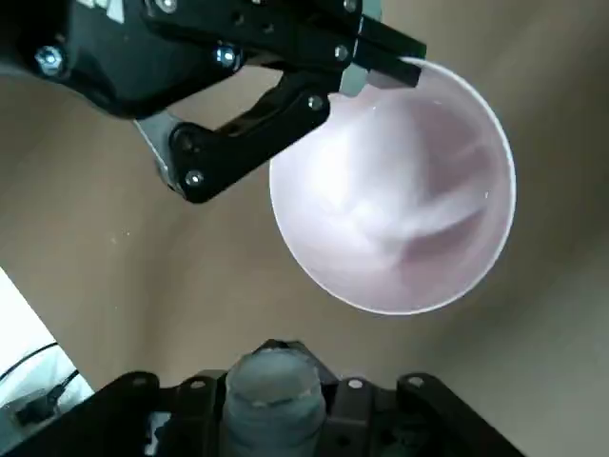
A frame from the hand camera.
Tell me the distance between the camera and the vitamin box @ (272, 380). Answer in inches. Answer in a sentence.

The vitamin box @ (272, 380) sits 3.9 inches from the camera.

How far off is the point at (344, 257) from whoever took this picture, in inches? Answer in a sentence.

The point at (344, 257) appears at a camera distance of 8.4 inches.

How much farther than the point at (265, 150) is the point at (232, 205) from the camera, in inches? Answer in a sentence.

The front-to-back separation from the point at (265, 150) back to the point at (232, 205) is 11.8 inches.

